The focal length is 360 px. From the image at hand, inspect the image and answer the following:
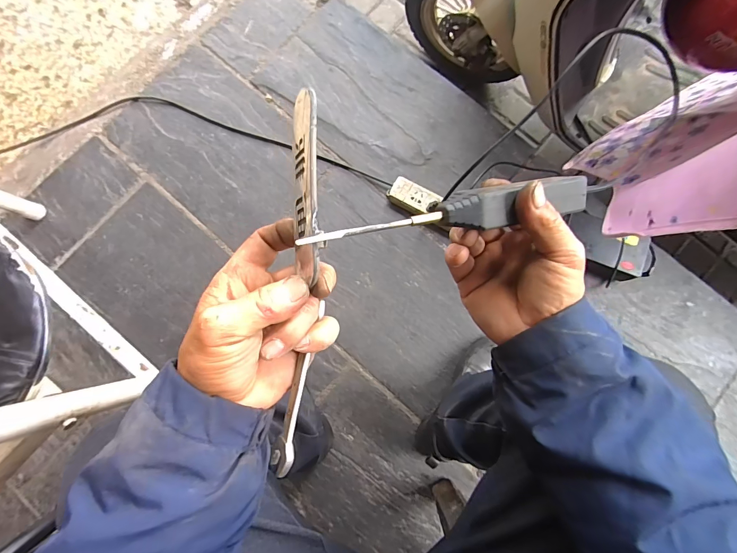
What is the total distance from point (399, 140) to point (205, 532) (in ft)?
2.552

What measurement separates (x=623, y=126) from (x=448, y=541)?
0.924 metres

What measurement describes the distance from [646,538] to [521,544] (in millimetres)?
143

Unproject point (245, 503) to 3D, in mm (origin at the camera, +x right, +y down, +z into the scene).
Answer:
(-77, 143, 227)

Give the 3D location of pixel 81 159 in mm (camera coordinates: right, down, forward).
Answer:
(-650, -265, 834)

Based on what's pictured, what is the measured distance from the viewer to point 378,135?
0.814 meters

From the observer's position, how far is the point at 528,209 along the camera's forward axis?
22.9 centimetres

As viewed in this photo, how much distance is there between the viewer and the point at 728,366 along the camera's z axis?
2.438 feet

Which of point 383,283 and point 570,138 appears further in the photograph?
point 570,138

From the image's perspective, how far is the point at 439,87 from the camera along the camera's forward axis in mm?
839

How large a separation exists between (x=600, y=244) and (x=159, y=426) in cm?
77.9

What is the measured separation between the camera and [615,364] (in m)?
0.229

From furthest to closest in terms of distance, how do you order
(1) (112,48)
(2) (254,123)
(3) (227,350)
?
1. (1) (112,48)
2. (2) (254,123)
3. (3) (227,350)

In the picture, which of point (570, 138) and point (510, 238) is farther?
point (570, 138)

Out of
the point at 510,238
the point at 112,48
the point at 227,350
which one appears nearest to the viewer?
the point at 227,350

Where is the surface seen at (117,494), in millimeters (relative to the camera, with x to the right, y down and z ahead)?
(-144, 125, 210)

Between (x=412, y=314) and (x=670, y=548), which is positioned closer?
(x=670, y=548)

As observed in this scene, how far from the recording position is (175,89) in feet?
2.767

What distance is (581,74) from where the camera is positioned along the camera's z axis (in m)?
0.785

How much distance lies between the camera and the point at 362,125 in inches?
32.16

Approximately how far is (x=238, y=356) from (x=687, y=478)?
0.287 metres

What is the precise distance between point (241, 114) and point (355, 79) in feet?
0.893

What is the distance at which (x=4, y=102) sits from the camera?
38.47 inches
